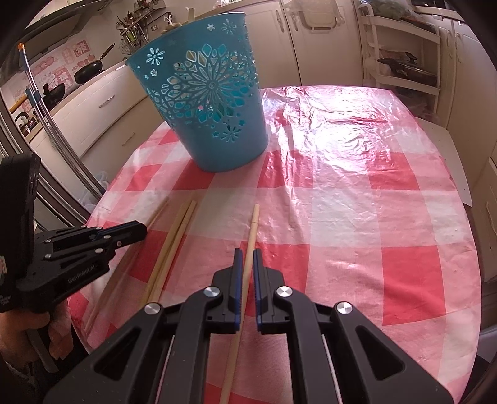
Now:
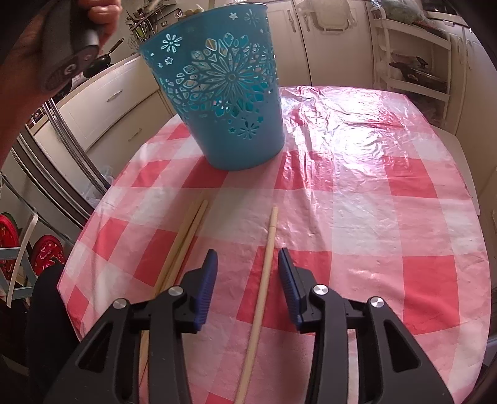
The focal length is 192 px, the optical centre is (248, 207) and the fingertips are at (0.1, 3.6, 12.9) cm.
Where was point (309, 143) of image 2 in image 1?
[291, 142]
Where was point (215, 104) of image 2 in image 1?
[198, 110]
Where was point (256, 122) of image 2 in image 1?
[237, 125]
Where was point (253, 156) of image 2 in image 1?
[238, 157]
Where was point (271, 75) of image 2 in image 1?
[250, 80]
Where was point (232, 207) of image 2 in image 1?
[218, 206]
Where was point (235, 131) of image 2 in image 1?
[218, 135]
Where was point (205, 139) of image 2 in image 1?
[191, 144]
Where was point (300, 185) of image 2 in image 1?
[281, 183]
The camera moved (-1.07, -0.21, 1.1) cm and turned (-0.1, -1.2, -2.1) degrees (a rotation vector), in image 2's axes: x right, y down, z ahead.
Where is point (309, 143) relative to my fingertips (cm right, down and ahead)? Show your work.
Same point in image 1: (291, 142)
Lens distortion: too large to triangulate
Estimated depth ≈ 20.0 cm
Right of the camera ≈ 6.9 cm
Down from the camera ≈ -7.3 cm
From the fingertips = (right, down, depth) − fingertips = (6.9, -7.3, 20.0) − (0.1, 3.6, 12.9) = (6.8, -10.9, 7.1) cm
Between the fingers? no
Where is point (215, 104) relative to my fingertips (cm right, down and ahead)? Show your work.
Same point in image 1: (198, 110)
Lens distortion: too large to triangulate
Estimated depth ≈ 13.7 cm
Right of the camera ≈ -2.7 cm
Down from the camera ≈ -8.4 cm
From the fingertips = (right, down, depth) − fingertips = (-2.7, -8.4, 13.7) − (0.1, 3.6, 12.9) = (-2.8, -12.0, 0.8) cm
Between the fingers? no
